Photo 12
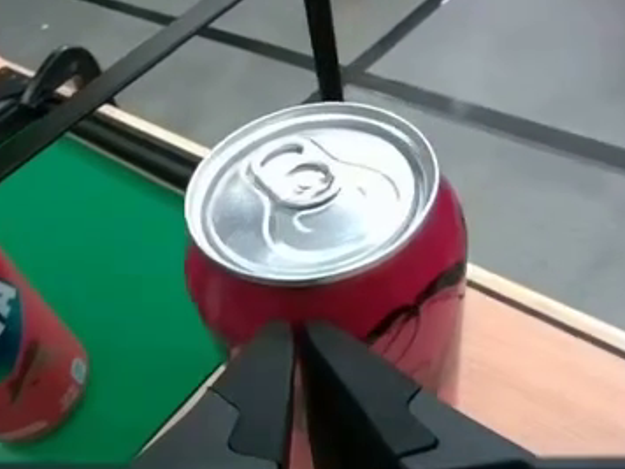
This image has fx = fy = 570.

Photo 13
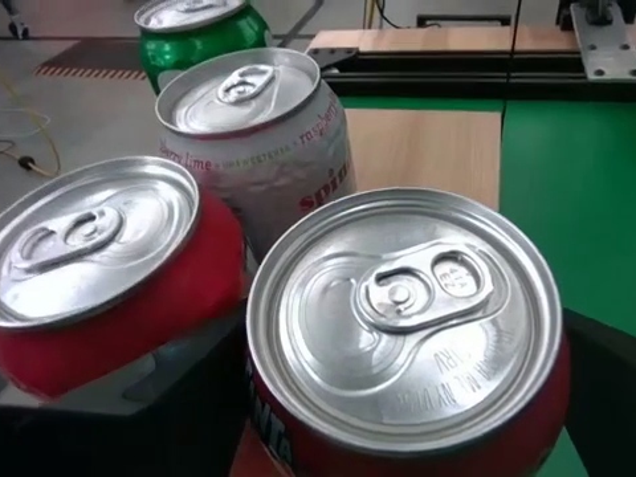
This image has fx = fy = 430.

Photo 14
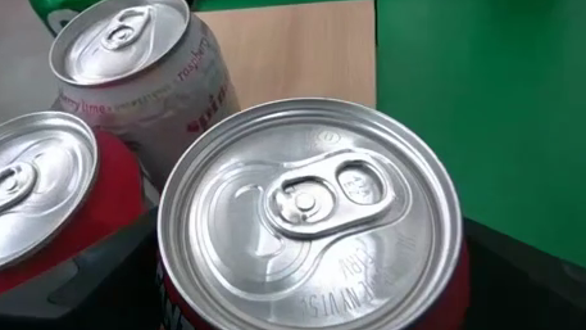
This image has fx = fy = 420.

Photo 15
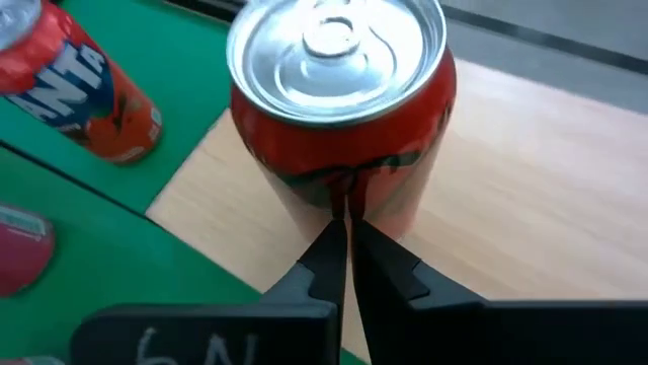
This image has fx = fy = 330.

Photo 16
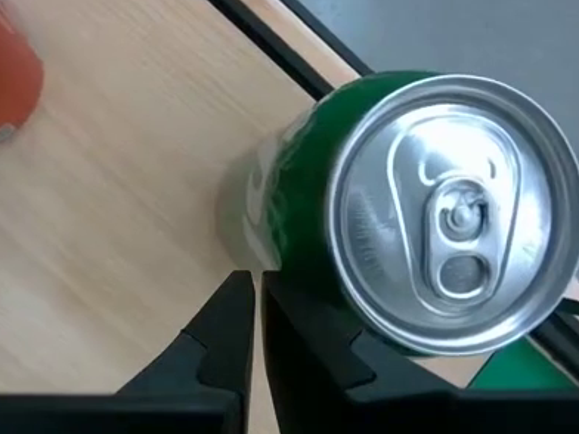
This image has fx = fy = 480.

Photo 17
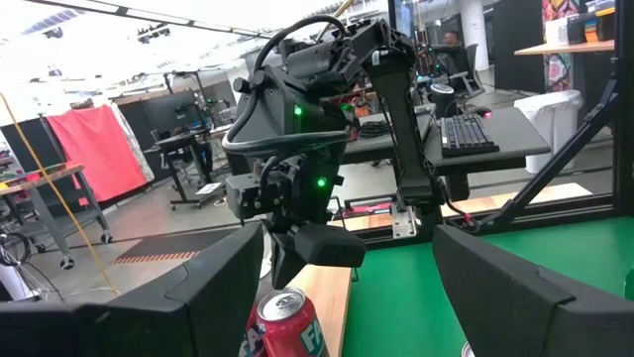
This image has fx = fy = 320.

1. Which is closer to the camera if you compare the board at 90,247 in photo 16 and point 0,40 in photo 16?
Point 0,40 in photo 16
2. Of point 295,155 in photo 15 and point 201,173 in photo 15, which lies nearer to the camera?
Point 295,155 in photo 15
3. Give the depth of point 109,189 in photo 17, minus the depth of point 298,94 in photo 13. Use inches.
191.4 inches
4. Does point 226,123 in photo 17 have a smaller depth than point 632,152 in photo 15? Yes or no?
No
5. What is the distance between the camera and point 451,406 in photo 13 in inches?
~2.4 inches
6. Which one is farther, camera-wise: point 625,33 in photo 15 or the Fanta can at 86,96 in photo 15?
Point 625,33 in photo 15
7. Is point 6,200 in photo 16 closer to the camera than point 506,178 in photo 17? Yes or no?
Yes
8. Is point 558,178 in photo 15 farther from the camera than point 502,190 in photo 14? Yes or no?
No
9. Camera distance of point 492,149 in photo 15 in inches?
~7.7 inches
